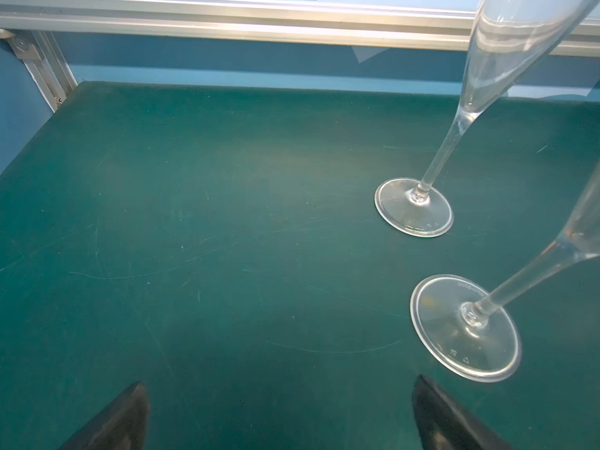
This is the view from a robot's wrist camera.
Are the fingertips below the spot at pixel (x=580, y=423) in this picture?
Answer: No.
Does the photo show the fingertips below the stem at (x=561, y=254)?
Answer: Yes.
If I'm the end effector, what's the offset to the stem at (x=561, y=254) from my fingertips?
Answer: Move 5.1 inches right, 1.2 inches up and 1.6 inches forward.
